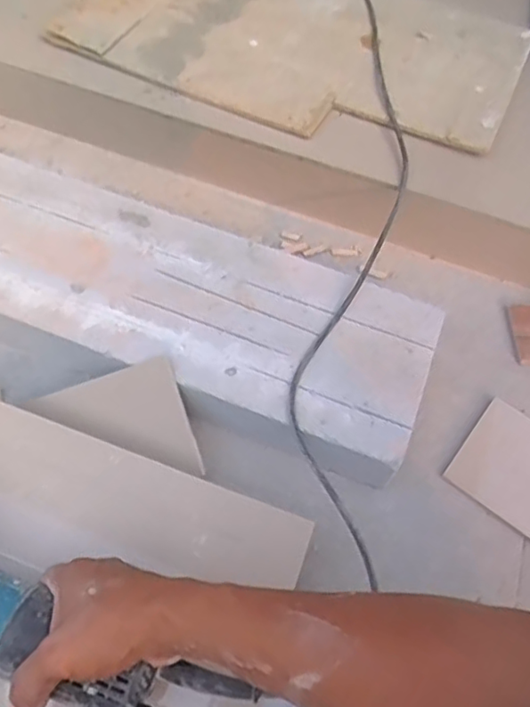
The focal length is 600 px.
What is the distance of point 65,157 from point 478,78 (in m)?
0.581

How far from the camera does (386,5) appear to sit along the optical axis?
852 mm

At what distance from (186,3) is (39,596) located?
31.16 inches

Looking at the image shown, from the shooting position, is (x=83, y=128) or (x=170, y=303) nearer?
(x=170, y=303)

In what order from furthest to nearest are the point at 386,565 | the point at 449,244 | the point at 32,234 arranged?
1. the point at 449,244
2. the point at 32,234
3. the point at 386,565

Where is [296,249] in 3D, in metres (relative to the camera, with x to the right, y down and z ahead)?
(0.040, -0.133, 0.757)

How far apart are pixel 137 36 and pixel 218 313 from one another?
1.450 feet

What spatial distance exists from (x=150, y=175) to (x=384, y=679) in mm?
681

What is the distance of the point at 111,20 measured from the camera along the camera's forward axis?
795 millimetres

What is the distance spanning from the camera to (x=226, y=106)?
73.5cm

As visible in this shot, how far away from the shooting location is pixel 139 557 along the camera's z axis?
0.508 m

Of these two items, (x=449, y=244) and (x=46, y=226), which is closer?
(x=46, y=226)

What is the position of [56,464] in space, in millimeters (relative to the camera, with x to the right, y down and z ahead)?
(-180, 95, 533)

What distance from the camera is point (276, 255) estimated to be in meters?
0.665

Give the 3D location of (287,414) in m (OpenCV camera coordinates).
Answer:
(0.022, 0.057, 0.574)

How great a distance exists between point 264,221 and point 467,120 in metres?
0.292

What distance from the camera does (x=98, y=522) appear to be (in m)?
0.514

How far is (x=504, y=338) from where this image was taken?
0.719 m

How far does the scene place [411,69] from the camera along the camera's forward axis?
2.545 feet

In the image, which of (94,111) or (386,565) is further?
(94,111)

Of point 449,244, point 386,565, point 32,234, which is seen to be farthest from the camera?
point 449,244

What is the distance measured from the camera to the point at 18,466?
0.533 m

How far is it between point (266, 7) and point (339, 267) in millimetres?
420
